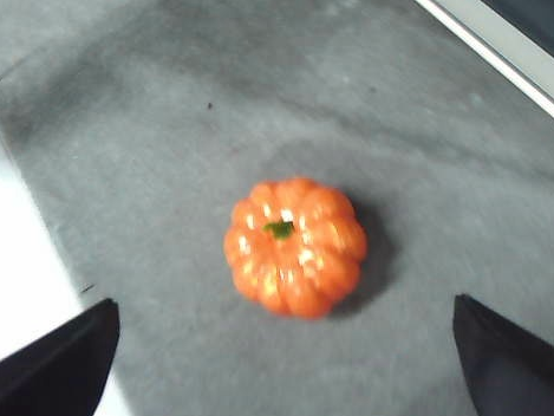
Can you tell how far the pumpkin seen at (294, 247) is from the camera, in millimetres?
The depth is 295 mm.
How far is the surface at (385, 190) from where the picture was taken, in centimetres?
It's 34.4 cm away.
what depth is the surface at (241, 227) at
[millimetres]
Close to 310 mm.
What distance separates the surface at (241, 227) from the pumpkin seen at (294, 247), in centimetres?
About 3.6 cm, straight-line.
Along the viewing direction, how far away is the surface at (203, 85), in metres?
Around 0.411 m.
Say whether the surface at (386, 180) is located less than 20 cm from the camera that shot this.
No
